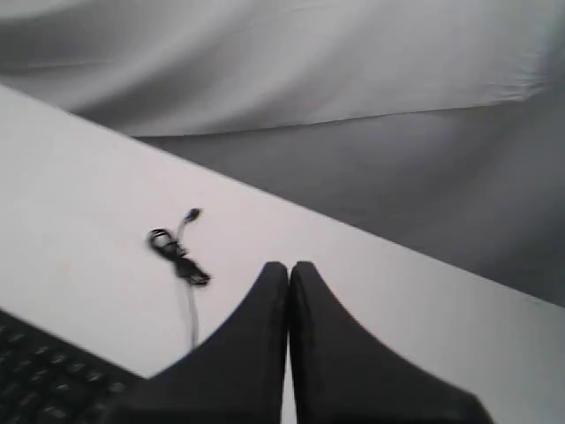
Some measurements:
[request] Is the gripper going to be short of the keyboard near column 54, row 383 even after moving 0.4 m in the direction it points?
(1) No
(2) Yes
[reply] (1)
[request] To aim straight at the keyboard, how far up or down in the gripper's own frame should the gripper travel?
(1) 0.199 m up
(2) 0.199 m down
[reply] (2)
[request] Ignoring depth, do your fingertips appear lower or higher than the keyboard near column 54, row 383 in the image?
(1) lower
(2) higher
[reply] (2)
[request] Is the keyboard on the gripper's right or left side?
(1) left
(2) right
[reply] (1)
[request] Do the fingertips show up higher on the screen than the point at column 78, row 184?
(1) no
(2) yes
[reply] (1)
